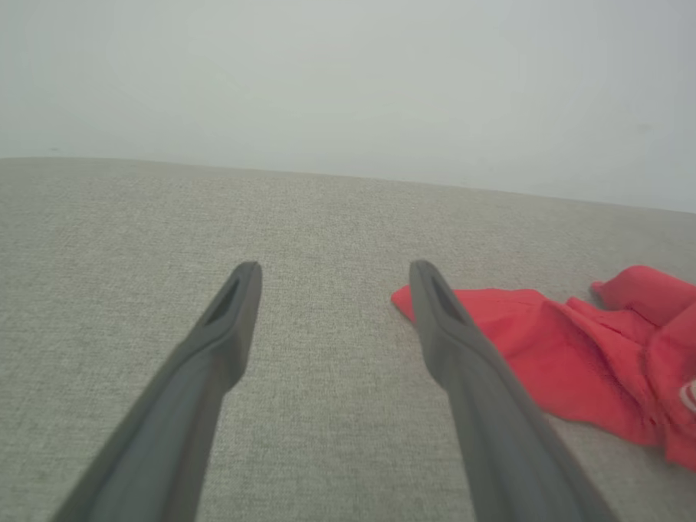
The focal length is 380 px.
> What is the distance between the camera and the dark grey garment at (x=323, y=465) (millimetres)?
This image doesn't seem to have a dark grey garment in it.
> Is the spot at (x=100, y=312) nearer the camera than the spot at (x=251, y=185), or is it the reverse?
The spot at (x=100, y=312).
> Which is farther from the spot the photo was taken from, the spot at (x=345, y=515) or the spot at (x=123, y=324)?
The spot at (x=123, y=324).
